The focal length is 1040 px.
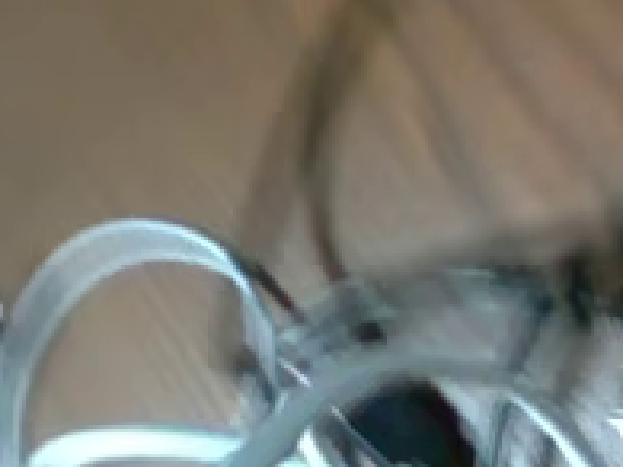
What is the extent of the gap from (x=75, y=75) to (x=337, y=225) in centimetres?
10.6

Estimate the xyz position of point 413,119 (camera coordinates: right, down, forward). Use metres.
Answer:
(0.021, -0.025, 0.239)

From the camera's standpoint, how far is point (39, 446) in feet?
0.993

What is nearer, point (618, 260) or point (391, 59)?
point (618, 260)

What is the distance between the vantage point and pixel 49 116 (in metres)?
0.312

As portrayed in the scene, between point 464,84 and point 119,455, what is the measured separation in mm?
134

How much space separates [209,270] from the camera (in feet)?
0.885

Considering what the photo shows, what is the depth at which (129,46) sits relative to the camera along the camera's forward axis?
0.967 ft

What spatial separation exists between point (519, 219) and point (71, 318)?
136 mm

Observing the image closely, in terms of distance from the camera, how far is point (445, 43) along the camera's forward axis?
0.236 m

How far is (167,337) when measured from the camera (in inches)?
10.86

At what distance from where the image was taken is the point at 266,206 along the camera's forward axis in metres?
0.261

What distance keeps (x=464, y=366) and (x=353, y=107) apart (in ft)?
0.210

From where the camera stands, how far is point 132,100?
292 millimetres

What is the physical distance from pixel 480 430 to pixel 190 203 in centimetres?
9.6

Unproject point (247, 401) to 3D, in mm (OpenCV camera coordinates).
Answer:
(-16, 41, 259)

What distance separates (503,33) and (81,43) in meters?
0.133

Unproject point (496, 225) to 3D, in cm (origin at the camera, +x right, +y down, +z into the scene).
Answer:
(3.6, -0.2, 22.6)

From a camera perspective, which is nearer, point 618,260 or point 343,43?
point 618,260

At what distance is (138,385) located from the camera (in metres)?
0.281
